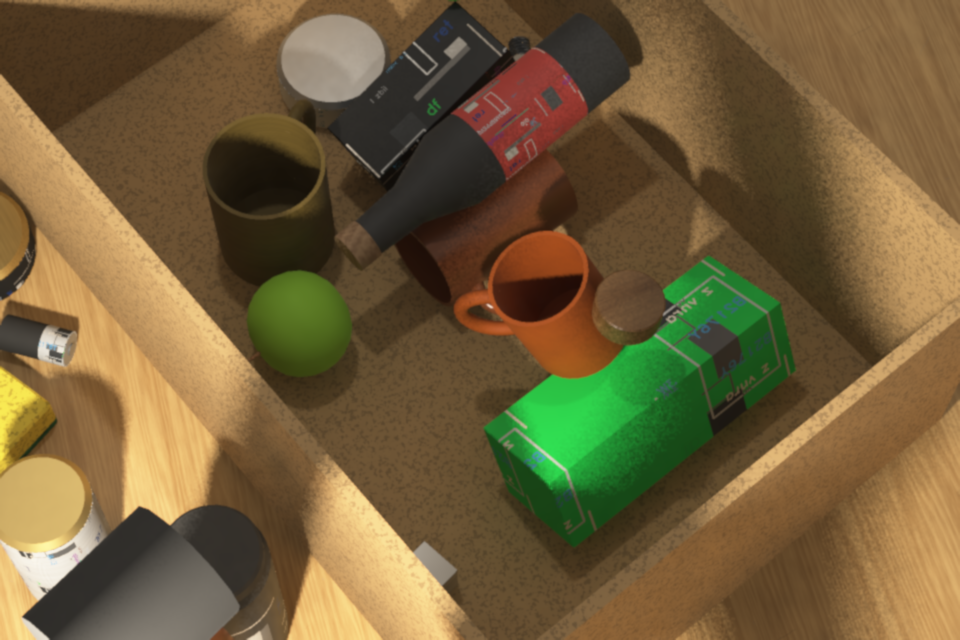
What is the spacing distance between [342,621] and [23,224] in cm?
37.0

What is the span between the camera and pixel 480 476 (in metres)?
1.43

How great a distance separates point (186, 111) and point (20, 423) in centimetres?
28.4

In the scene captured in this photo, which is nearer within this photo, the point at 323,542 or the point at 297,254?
the point at 323,542

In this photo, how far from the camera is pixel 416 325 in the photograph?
4.870 ft

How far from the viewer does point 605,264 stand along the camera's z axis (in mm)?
1506

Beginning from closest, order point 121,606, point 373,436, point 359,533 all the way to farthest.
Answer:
point 121,606, point 359,533, point 373,436

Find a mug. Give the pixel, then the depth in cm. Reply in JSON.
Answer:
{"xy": [270, 183], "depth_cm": 152.3}

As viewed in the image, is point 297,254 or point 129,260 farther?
point 297,254

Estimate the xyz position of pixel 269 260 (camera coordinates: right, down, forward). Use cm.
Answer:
(-14.8, -4.2, 145.9)

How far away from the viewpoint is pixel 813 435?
1211 millimetres

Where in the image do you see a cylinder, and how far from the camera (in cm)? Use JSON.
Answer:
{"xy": [628, 307], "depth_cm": 131.4}

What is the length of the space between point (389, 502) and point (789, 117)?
0.38m

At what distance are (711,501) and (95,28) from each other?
60.0 cm

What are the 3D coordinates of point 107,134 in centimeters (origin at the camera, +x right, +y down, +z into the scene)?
(-27.9, -13.9, 155.5)

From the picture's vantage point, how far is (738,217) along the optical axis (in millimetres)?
1500

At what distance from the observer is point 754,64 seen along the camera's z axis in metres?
1.34

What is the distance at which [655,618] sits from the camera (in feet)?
4.22

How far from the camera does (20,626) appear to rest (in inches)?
54.72
